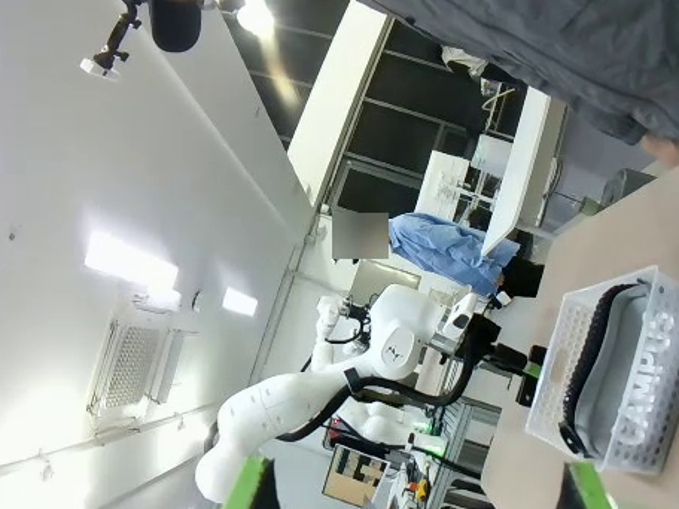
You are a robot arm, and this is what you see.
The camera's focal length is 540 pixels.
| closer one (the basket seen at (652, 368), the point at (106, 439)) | the basket seen at (652, 368) |
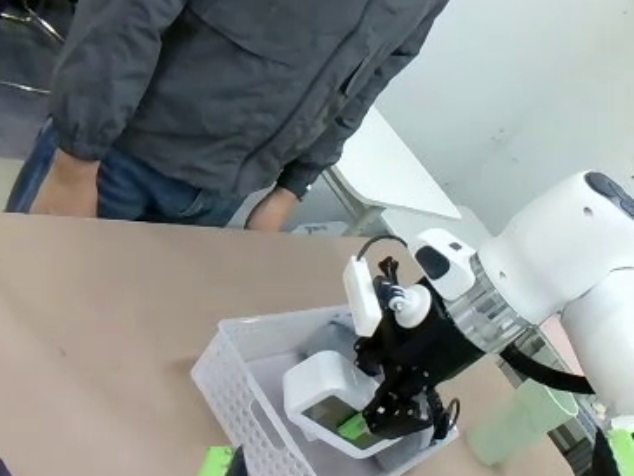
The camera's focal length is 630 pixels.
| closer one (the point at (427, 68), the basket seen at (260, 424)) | the basket seen at (260, 424) |
